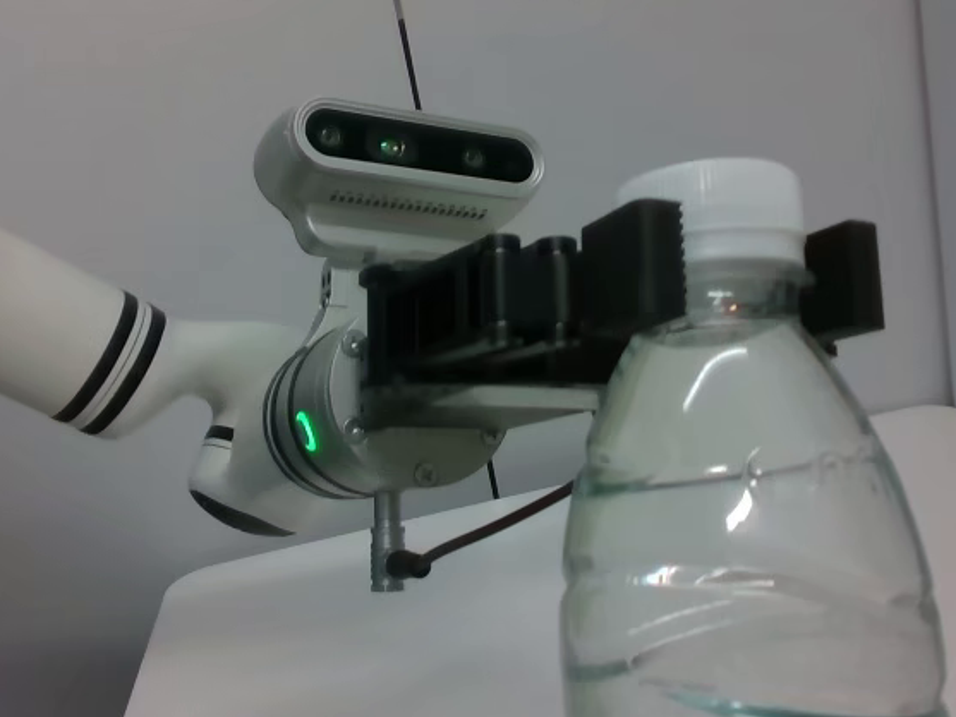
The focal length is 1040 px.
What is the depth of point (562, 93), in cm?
73.4
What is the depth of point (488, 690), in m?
0.546
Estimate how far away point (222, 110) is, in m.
0.707
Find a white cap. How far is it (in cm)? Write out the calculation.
Position in the image: (742, 203)
Edges: (710, 258), (711, 160)
Size in pixels = sqrt((711 - 710)^2 + (258 - 160)^2) = 98 px
Physical size ≈ 1.4 cm
Distance = focal length * physical size / size in pixels = 1040 * 1.4 / 98 = 14.9 cm
